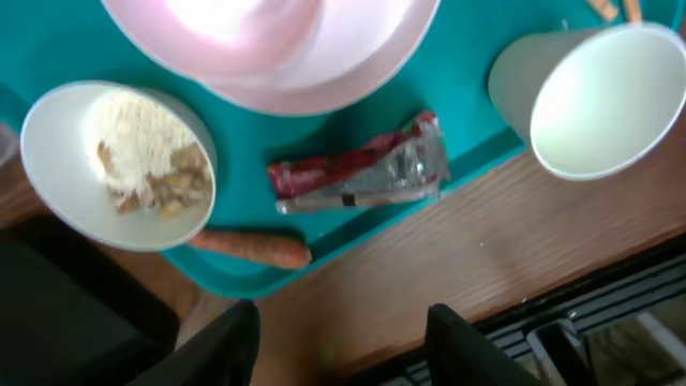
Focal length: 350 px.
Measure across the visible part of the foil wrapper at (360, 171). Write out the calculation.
Real size ~ 12.9 cm
Edge pixels: (276, 193), (445, 150)
Size in pixels = sqrt((445 - 276)**2 + (193 - 150)**2) = 174 px
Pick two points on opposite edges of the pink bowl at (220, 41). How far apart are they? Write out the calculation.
Real size ~ 10.1 cm
Edge pixels: (132, 40), (308, 40)
Size in pixels = 308 - 132 = 176 px
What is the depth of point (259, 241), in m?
0.287
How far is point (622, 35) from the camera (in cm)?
15.9
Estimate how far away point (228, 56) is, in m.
0.224
